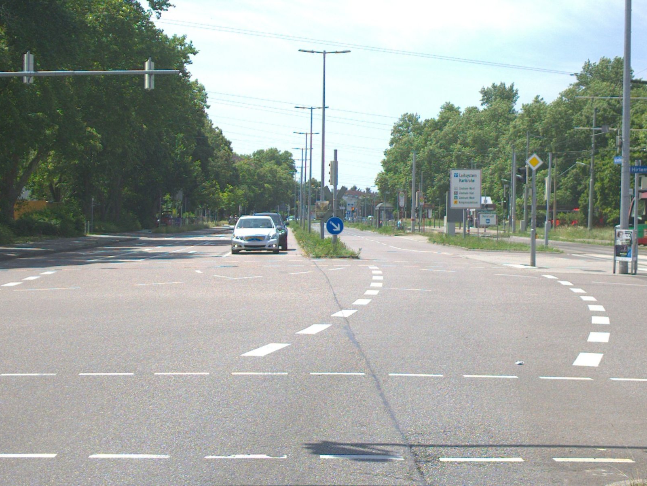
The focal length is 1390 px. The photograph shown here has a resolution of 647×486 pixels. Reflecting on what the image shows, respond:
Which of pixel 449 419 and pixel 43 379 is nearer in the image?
pixel 449 419

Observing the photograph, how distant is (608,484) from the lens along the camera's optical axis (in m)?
7.93

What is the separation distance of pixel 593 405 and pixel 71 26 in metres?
40.6

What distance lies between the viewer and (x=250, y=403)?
10.9m

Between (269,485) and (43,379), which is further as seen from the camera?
(43,379)

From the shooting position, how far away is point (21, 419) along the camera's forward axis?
9.91 metres

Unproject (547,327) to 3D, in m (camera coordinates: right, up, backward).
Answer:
(3.08, -1.16, -19.05)

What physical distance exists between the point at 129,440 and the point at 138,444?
115 millimetres

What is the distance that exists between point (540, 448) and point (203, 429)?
2.34 metres

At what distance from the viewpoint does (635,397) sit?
11.7m

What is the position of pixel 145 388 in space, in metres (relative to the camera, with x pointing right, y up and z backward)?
(-1.51, -1.22, -11.74)

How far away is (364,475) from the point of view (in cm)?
794

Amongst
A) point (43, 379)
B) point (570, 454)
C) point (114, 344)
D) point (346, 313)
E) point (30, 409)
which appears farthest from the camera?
point (346, 313)

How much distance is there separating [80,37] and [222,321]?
32914mm

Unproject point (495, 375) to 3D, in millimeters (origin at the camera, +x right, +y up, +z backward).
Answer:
(1628, -1242, -13129)

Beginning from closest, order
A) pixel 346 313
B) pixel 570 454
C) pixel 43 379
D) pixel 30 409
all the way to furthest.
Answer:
1. pixel 570 454
2. pixel 30 409
3. pixel 43 379
4. pixel 346 313

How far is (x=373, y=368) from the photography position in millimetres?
13238

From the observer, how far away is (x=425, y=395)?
11.4m

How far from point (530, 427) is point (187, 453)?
268 cm

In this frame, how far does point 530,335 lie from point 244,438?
897cm

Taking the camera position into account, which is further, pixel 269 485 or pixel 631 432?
pixel 631 432

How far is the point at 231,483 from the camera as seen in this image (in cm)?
768

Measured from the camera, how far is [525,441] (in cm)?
918
